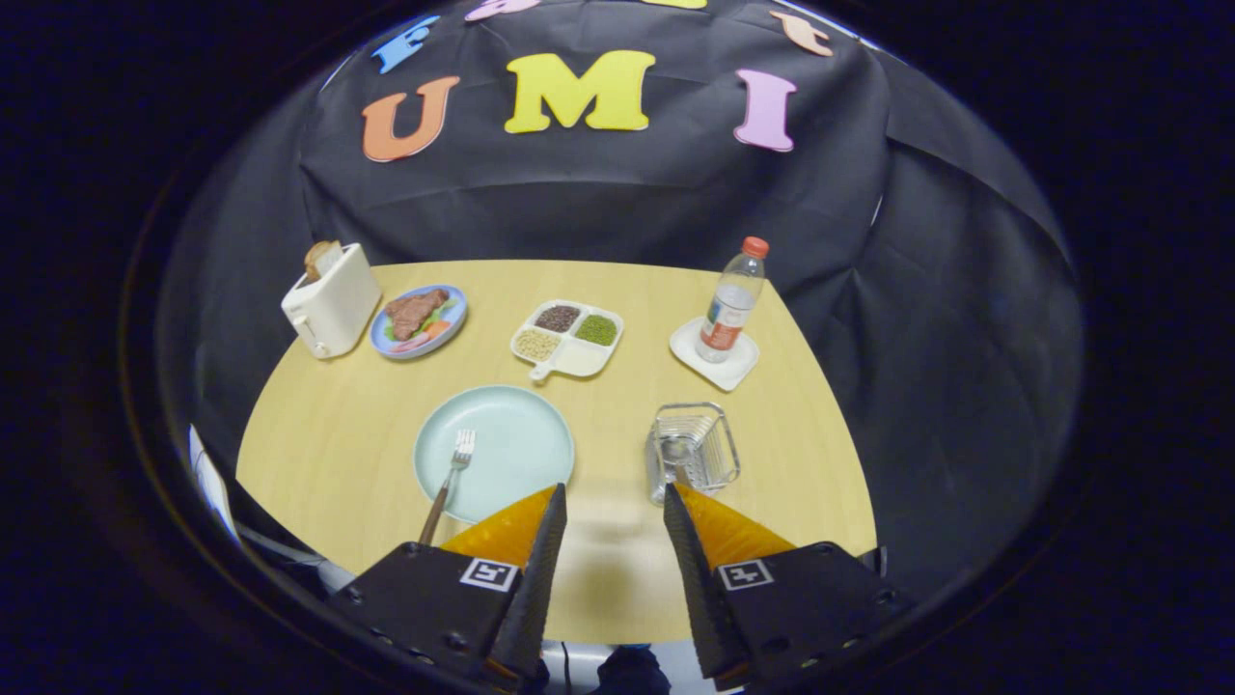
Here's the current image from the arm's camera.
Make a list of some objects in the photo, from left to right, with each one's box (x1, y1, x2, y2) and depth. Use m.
1. blue plate: [369, 285, 468, 360]; 0.508 m
2. brown meat: [384, 289, 449, 341]; 0.470 m
3. light blue plate: [413, 385, 574, 523]; 0.356 m
4. fork: [419, 430, 476, 545]; 0.339 m
5. white divided dish: [509, 299, 624, 382]; 0.471 m
6. metal wire basket: [646, 403, 740, 505]; 0.365 m
7. white divided dish: [670, 317, 760, 392]; 0.506 m
8. plastic bottle: [696, 236, 768, 363]; 0.382 m

